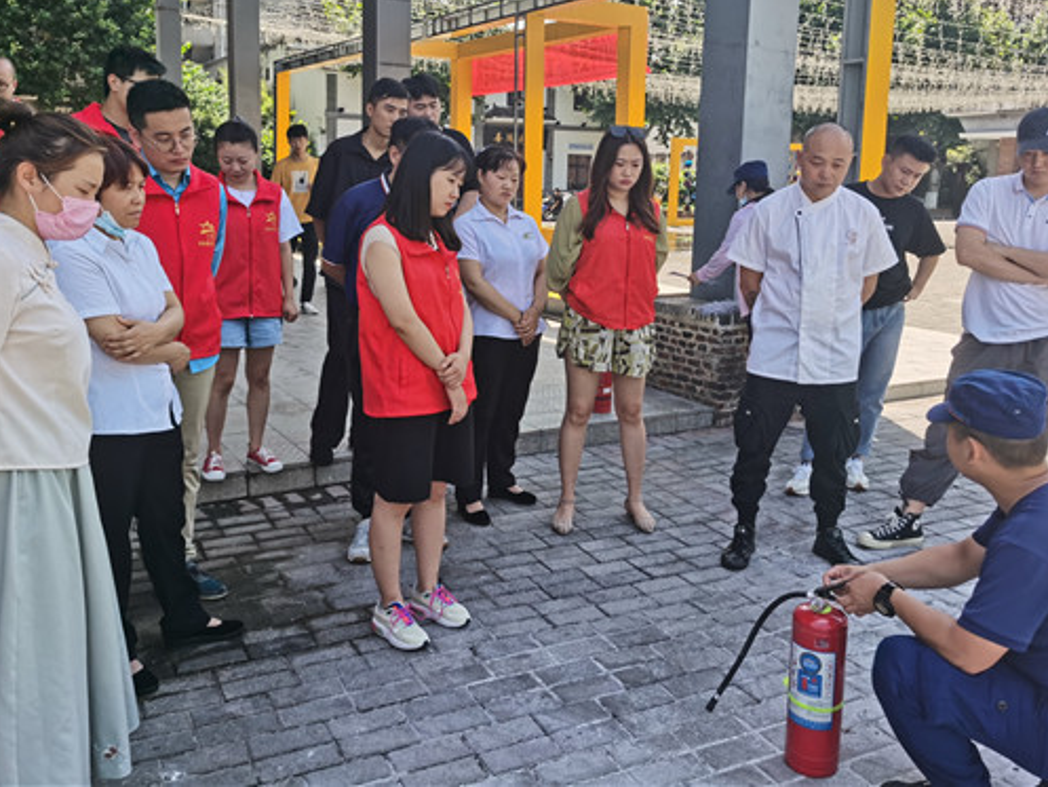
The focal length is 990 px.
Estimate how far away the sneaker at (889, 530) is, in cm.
402.5
